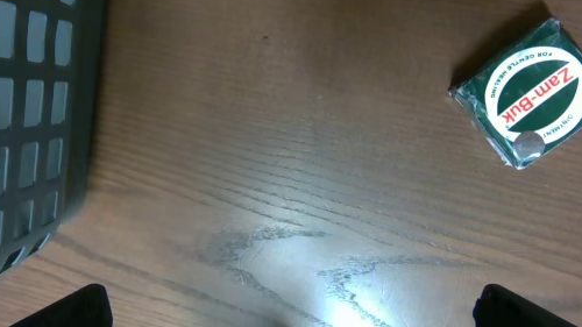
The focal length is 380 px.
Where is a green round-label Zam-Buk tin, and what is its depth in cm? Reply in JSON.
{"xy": [538, 92], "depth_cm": 21.4}
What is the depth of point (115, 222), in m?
0.304
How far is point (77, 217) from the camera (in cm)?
30.9
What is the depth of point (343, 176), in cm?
26.6
